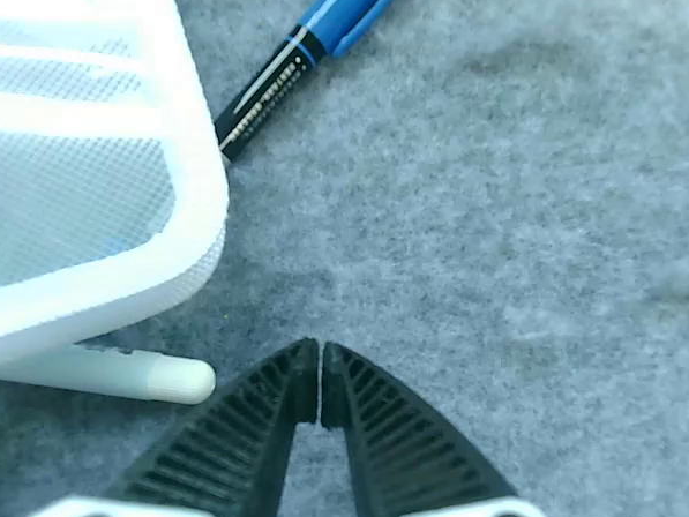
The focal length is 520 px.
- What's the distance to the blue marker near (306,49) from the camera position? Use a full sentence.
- Seen from the camera, the blue marker near (306,49) lies at a depth of 14 cm.
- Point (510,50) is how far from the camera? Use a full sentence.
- In this image, the depth of point (510,50) is roughly 15 cm.
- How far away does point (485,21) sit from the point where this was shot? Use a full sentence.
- The picture puts point (485,21) at a depth of 15 cm.
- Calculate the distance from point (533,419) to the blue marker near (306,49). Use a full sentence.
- The distance of point (533,419) from the blue marker near (306,49) is about 12 cm.
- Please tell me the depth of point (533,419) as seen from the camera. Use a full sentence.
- The z-distance from the camera to point (533,419) is 14 cm.
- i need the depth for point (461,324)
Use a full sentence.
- The distance from the camera to point (461,324) is 14 cm.
